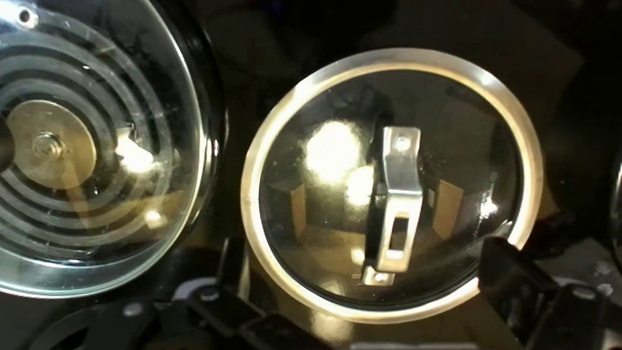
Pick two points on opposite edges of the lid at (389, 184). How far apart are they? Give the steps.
Real size ≈ 17.3 cm
Edges: (287, 291), (493, 77)
Size in pixels = √((493 - 287)² + (291 - 77)²) = 297 px
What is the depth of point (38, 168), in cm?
25.4
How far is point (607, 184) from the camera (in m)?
0.263
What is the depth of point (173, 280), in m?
0.318
